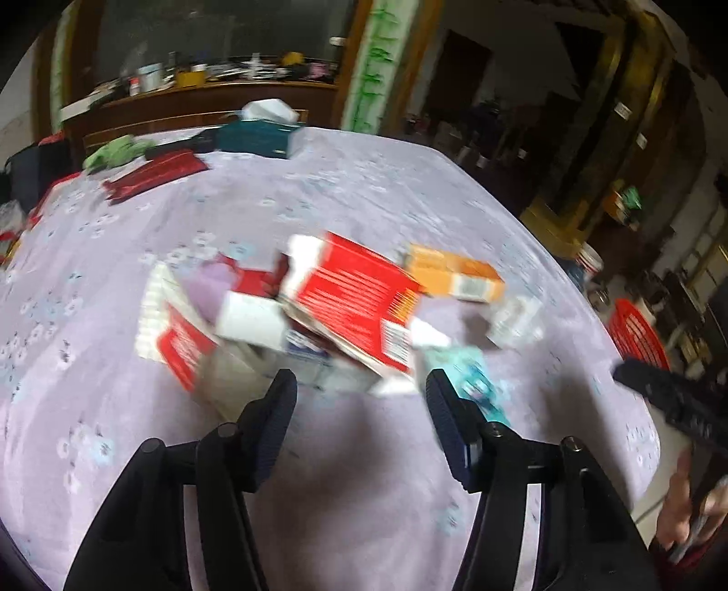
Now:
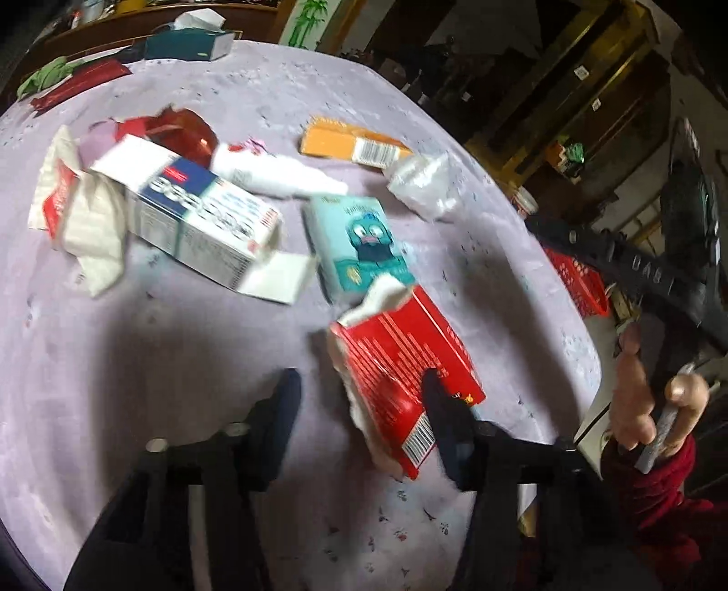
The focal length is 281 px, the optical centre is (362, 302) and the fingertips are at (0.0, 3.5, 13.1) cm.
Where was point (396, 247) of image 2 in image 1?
[497, 397]
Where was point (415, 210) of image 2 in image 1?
[509, 348]
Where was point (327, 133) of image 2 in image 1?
[427, 271]
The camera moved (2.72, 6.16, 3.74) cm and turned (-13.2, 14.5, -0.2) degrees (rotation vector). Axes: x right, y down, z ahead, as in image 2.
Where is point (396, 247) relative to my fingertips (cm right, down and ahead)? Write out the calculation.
In image 1: (497, 397)
Lens distortion: too large to triangulate
Depth by eye ≈ 17.8 cm
Right of the camera = (x - centre x) * depth / focal length = (396 - 362) * 17.8 / 281 = 2.2 cm
Down from the camera = (y - centre y) * depth / focal length = (247 - 302) * 17.8 / 281 = -3.5 cm
From the fingertips = (right, down, depth) - fingertips = (2.2, -3.5, 17.8) - (0.0, 3.5, 13.1) = (2.2, -7.0, 4.7) cm
Between the fingers? no
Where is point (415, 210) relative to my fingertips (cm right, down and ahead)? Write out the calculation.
In image 1: (509, 348)
Lens distortion: too large to triangulate
Depth by eye ≈ 22.8 cm
Right of the camera ≈ 4.5 cm
Down from the camera ≈ -7.9 cm
From the fingertips = (right, down, depth) - fingertips = (4.5, -7.9, 22.8) - (0.0, 3.5, 13.1) = (4.5, -11.4, 9.7) cm
Between the fingers? no
